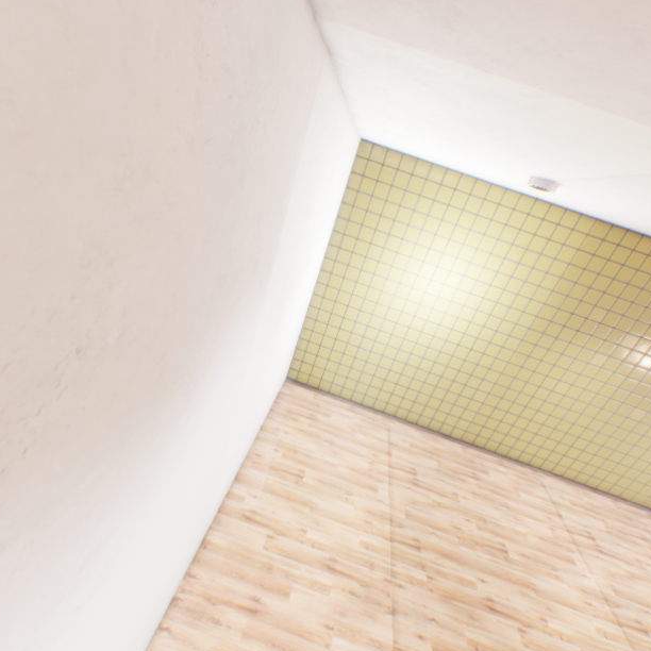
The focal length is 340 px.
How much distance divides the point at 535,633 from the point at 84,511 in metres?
5.06

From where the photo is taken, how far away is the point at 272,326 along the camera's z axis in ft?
10.9

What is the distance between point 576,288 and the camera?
5446 mm

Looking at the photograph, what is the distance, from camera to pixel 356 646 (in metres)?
3.18

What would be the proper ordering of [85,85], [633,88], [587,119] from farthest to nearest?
1. [587,119]
2. [633,88]
3. [85,85]

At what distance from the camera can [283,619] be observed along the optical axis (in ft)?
10.5

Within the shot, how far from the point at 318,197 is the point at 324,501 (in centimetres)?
378

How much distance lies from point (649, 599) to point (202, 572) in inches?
238

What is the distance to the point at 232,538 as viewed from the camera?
3710 mm

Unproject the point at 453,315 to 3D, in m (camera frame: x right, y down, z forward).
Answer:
(2.21, -0.17, 5.89)

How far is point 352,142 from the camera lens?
4368 millimetres

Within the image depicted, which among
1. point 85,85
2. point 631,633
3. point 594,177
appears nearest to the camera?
point 85,85

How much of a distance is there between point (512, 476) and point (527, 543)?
145cm

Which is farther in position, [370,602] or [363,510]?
[363,510]

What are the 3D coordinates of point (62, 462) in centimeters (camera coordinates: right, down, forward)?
(-70, 36, 90)

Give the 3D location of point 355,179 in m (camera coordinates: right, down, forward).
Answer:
(0.47, -2.28, 5.36)

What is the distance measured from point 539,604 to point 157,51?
6042 mm

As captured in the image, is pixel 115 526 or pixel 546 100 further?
pixel 546 100

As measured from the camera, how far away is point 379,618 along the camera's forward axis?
11.3 feet

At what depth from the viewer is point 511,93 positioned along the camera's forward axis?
1692 mm

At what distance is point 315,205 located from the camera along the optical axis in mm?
3321

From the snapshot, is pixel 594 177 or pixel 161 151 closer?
pixel 161 151

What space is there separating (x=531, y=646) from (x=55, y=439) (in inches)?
204
